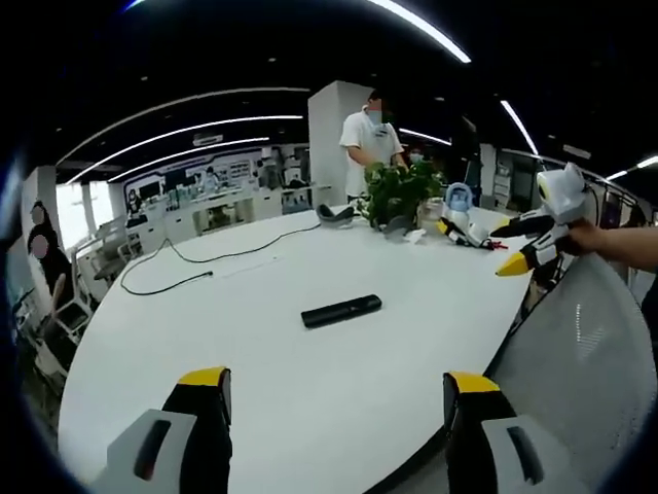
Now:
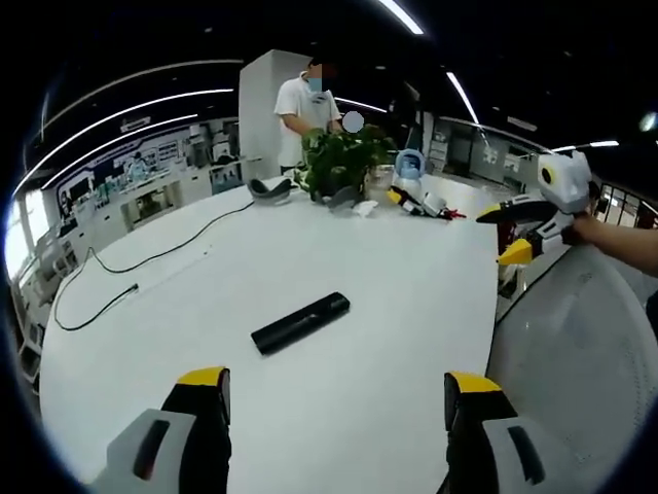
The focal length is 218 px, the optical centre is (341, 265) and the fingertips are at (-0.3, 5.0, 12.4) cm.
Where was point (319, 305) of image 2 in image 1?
[358, 301]
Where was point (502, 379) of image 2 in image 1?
[509, 379]
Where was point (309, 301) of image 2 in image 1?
[352, 298]
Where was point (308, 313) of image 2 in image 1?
[349, 305]
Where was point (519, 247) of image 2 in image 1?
[515, 259]
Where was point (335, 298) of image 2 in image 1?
[372, 299]
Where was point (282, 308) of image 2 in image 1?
[329, 301]
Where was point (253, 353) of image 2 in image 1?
[298, 326]
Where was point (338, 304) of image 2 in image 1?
[374, 303]
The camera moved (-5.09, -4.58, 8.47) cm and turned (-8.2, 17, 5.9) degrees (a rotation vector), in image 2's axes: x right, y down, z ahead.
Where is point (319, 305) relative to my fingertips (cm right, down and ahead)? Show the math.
Match in image 1: (358, 301)
Lens distortion: small
With the camera's turn undone = (358, 301) rotated by (8.2, -17, -5.9) degrees = (295, 271)
Shift in y = 271 - 305 = -34 px
Pixels from centre = 271 - 265 = 6 px
Depth = (focal length * move down - pixels from centre * move ahead) / shift = (218 * (-4.58) - 6 * 8.47) / (-34) = (-998.44 - 50.82) / (-34) = -1049.26 / (-34) = 30.9 cm
Right of the camera = (x - centre x) * depth / focal length = (319 - 341) * 30.9 / 218 = -3.1 cm
Down from the camera = (y - centre y) * depth / focal length = (305 - 265) * 30.9 / 218 = 5.7 cm
Offset = (right, down, depth) - fingertips = (-3.1, 5.7, 30.9) - (-0.3, 5.0, 12.4) = (-2.8, 0.7, 18.5) cm
Would the fingertips close on that exact spot? no
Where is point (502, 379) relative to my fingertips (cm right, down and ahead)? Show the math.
Match in image 1: (509, 379)
Lens distortion: too large to triangulate
Estimated depth ≈ 19.4 cm
Right of the camera ≈ 20.8 cm
Down from the camera ≈ 14.6 cm
Offset = (right, down, depth) - fingertips = (20.8, 14.6, 19.4) - (-0.3, 5.0, 12.4) = (21.1, 9.6, 7.0) cm
Would the fingertips close on that exact spot? no
